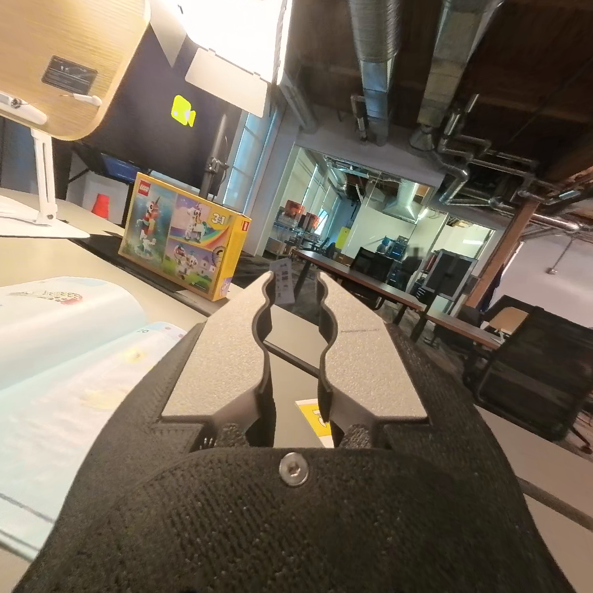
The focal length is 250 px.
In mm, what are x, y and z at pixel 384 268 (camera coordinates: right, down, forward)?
(1068, -344, 3025)

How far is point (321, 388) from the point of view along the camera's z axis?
0.075 meters

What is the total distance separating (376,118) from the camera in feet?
11.832

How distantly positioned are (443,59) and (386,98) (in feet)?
2.650

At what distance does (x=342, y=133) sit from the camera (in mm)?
4650

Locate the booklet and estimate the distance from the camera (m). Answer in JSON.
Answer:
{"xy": [64, 369], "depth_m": 0.177}

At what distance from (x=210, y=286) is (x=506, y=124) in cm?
482.1

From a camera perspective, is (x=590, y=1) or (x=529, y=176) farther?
(x=529, y=176)

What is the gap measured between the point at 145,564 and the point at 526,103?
4437 millimetres

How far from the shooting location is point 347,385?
0.234ft

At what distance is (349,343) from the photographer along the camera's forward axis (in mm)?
86

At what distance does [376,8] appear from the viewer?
2.023m

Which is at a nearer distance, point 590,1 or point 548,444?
point 548,444

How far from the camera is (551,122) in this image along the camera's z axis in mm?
3155

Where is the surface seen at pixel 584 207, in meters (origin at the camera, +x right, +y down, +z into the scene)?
(4.000, -1.235, 3.459)

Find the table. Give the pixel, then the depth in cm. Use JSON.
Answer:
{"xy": [38, 256], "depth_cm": 32.0}

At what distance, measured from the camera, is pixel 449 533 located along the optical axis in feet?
0.137

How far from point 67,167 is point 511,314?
10.035 feet

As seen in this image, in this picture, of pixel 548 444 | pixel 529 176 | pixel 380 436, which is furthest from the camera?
pixel 529 176

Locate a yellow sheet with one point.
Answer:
(316, 423)
